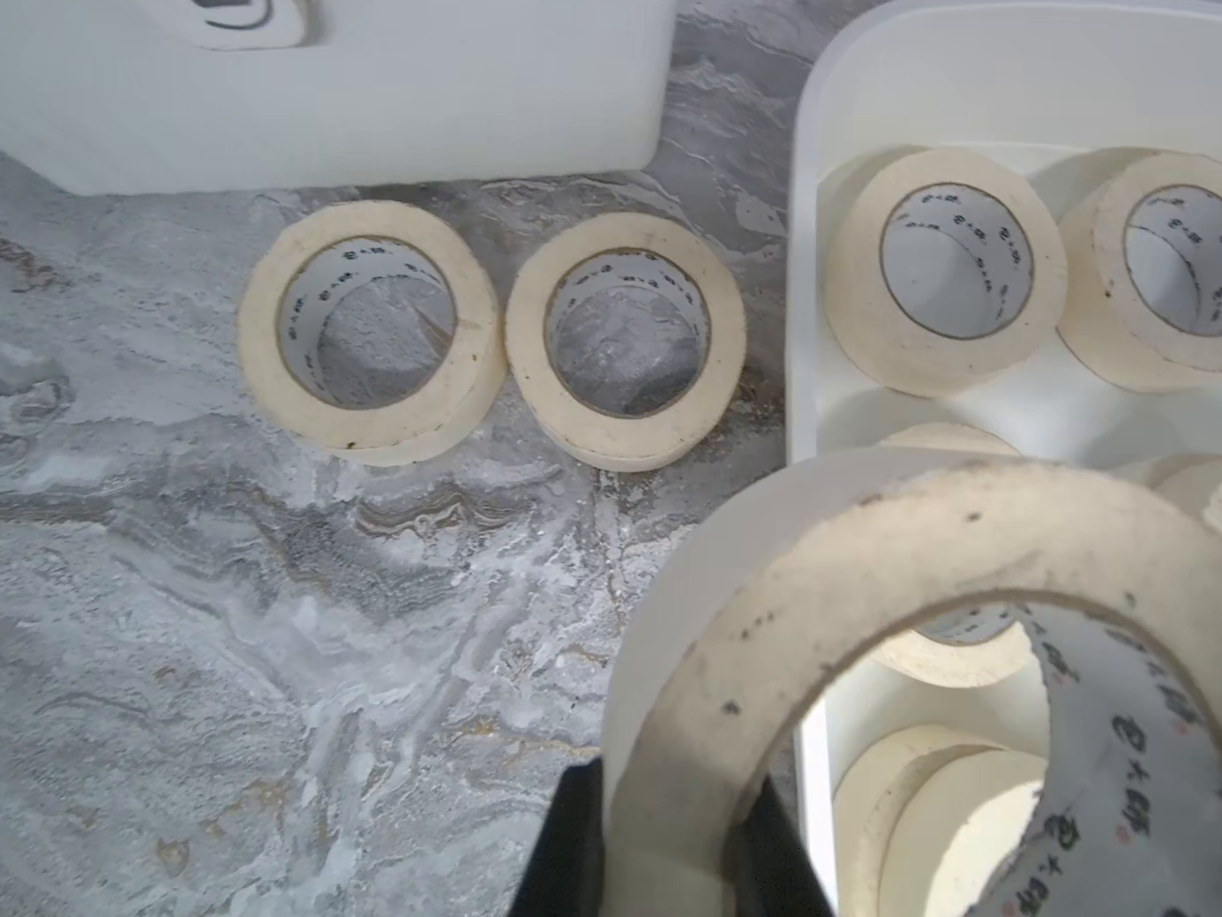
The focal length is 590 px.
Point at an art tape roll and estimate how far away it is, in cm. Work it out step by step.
Location: (358, 244)
Edge pixels: (238, 348), (499, 320)
Apparent size = √((499 − 238)² + (348 − 320)²) = 262 px
Physical size ≈ 11.6 cm
Depth = focal length × physical size ÷ apparent size = 590 × 11.6 ÷ 262 = 26.1 cm
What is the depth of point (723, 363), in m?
0.28
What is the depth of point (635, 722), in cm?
7.9
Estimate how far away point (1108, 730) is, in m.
0.12
